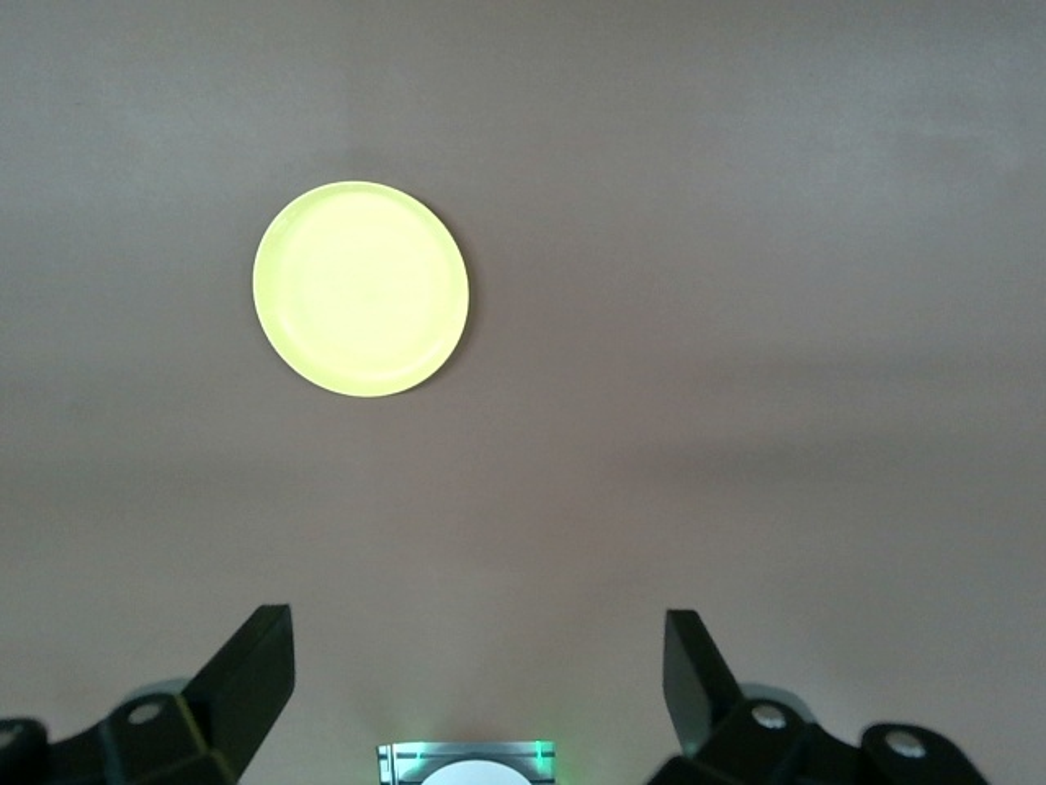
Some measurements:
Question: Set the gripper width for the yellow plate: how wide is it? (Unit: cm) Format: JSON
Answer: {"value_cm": 18.7}

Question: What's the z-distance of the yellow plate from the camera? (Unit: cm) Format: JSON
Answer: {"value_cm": 55.8}

